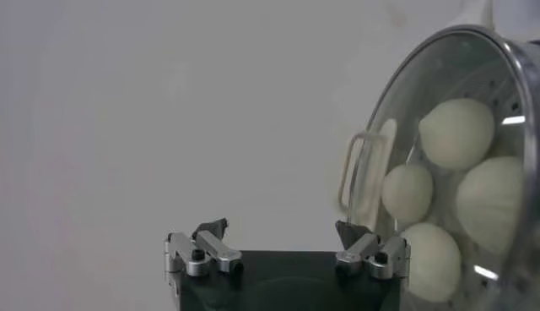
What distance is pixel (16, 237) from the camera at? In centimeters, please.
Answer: About 57.4 centimeters
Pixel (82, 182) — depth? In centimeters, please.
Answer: About 57.9 centimeters
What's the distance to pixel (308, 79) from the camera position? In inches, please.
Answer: About 22.8 inches
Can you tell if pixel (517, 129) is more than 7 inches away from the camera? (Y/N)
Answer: Y
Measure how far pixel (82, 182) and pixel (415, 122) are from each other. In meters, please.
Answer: About 0.634 meters
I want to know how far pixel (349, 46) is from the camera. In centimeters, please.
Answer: About 58.0 centimeters
